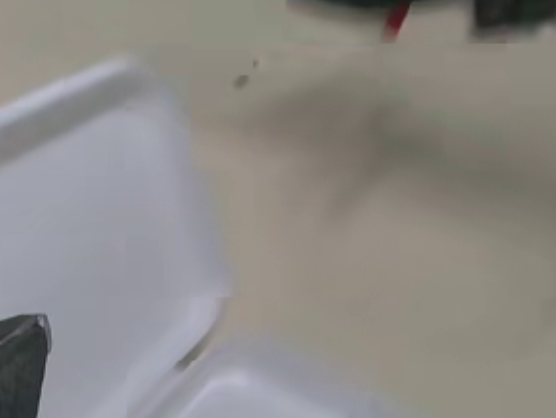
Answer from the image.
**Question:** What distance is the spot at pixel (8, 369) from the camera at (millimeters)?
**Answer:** I'd say 87 mm.

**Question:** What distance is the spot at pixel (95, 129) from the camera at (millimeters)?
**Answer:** I'd say 211 mm.

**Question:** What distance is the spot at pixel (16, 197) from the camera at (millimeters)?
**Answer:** I'd say 188 mm.

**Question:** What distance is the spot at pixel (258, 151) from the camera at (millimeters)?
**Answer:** I'd say 379 mm.

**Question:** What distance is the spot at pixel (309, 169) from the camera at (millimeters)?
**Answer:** I'd say 374 mm.

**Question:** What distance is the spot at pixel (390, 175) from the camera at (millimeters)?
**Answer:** I'd say 385 mm.

